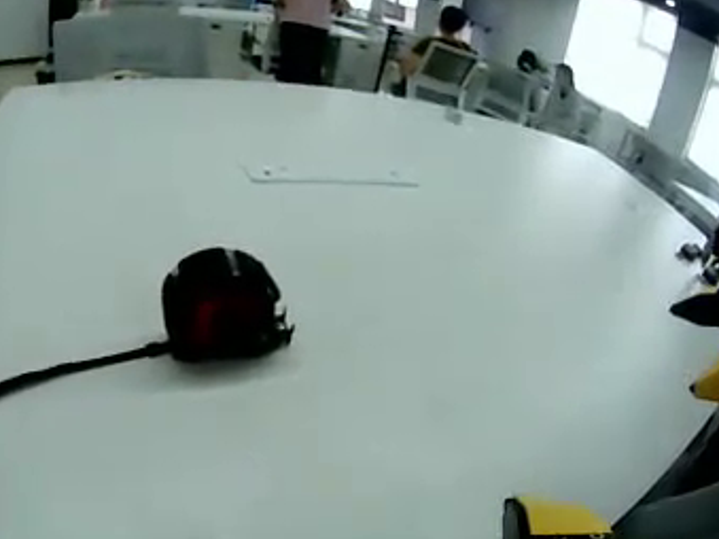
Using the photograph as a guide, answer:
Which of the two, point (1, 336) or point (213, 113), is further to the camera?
point (213, 113)

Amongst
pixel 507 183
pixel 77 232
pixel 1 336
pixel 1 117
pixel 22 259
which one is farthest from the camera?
pixel 507 183

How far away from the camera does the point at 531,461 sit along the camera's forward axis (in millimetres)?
342

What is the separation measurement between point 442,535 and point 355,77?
3703 mm

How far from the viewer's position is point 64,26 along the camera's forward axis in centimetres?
85.0

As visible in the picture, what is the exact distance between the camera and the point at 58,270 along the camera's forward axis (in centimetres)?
36.0

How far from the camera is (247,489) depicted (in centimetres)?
25.9

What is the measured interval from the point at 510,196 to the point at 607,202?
0.487 meters

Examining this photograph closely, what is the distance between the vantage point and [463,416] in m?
0.363

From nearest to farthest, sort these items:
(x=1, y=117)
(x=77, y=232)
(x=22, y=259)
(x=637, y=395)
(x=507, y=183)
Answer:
(x=22, y=259) < (x=77, y=232) < (x=637, y=395) < (x=1, y=117) < (x=507, y=183)

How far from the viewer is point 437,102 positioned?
123.04 inches

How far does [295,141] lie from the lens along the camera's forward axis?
781mm

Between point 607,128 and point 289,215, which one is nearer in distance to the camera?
point 289,215

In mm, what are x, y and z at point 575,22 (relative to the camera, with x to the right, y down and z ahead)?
(3362, -3522, 5332)

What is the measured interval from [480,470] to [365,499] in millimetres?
102

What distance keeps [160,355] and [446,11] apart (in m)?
3.360

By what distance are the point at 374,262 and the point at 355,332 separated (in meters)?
0.126

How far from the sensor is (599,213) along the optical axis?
39.71 inches

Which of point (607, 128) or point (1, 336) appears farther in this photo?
point (607, 128)

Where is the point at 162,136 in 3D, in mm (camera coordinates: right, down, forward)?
(-315, -223, 666)

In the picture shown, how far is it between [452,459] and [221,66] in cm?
316.1

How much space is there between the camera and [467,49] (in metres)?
2.989

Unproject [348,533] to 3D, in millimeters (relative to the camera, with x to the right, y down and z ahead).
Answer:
(1, 168, 254)
